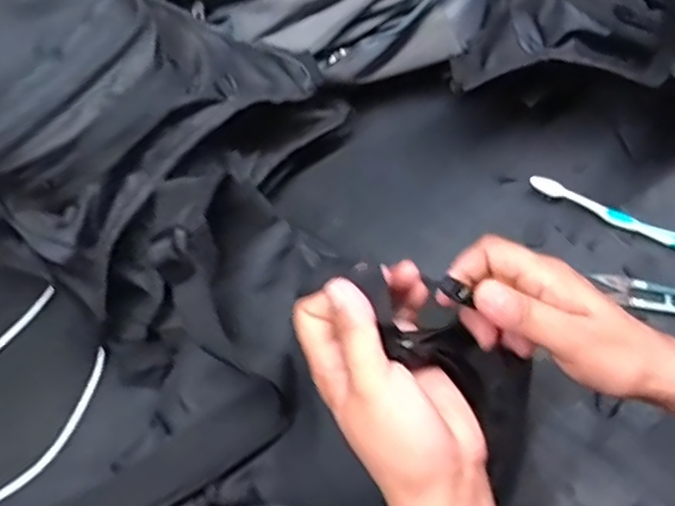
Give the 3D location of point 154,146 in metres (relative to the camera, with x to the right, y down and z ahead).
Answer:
(-0.127, -0.081, 0.467)

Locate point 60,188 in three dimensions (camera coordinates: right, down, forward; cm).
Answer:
(-17.8, -4.8, 45.0)

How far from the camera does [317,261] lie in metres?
0.484

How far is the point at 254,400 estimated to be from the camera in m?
0.438

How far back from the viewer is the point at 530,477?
44.9 cm

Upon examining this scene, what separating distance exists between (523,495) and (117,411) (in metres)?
0.324

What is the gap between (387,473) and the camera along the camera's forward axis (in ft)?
0.969

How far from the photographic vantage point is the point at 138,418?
0.543 meters

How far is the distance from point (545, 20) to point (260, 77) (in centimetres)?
23.7

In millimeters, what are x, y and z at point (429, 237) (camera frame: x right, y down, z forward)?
(87, -16, 556)

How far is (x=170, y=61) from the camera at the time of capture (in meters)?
0.460

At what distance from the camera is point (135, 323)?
522 mm

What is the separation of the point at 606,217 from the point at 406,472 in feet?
1.042

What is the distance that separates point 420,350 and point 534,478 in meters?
0.198

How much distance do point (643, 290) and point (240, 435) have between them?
322 mm

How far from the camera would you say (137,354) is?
540 mm

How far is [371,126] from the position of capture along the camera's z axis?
57.8 cm
